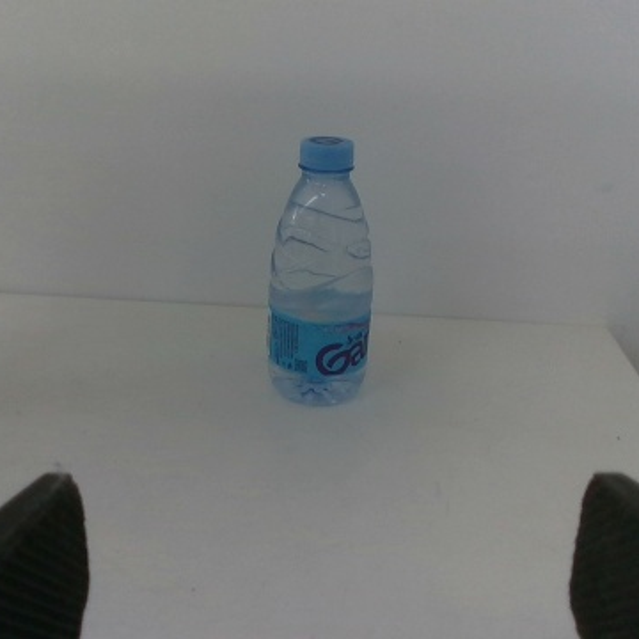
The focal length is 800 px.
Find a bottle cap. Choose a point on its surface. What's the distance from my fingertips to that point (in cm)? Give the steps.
Where the fingertips would meet: pixel (327, 540), depth ≈ 11.9 cm
Bottle cap: pixel (327, 151), depth ≈ 46.6 cm
Forward = object depth − fingertip depth = 46.6 − 11.9 = 34.7 cm
Right of the fingertips ≈ 2.2 cm
Down from the fingertips ≈ -13.2 cm
Total distance = √(forward² + right² + down²) = √(34.7² + 2.2² + (-13.2)²) = 37.2 cm
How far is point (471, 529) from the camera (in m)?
0.409
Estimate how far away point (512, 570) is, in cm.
38.2
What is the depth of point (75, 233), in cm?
63.6
